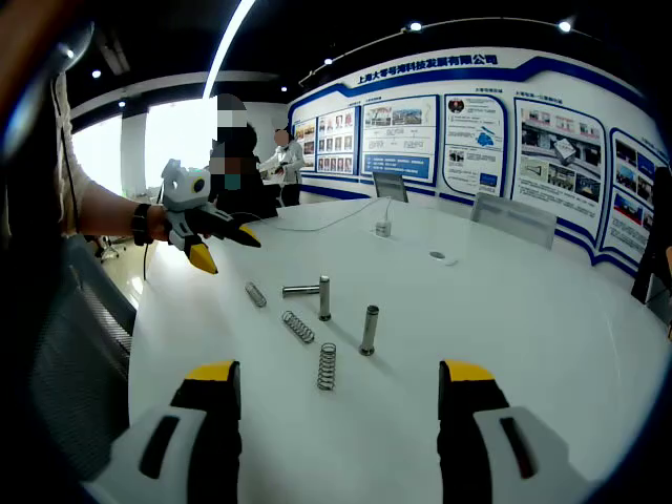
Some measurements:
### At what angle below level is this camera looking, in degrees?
Approx. 22 degrees

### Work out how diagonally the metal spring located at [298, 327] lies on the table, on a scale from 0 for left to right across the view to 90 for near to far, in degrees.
Approx. 50 degrees

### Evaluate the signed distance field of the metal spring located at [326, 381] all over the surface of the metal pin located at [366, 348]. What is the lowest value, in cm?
Approx. 3 centimeters

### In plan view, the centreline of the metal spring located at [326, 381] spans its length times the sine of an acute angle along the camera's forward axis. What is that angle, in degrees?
Approx. 90 degrees

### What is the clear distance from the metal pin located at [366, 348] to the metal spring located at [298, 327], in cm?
Approx. 5 centimeters

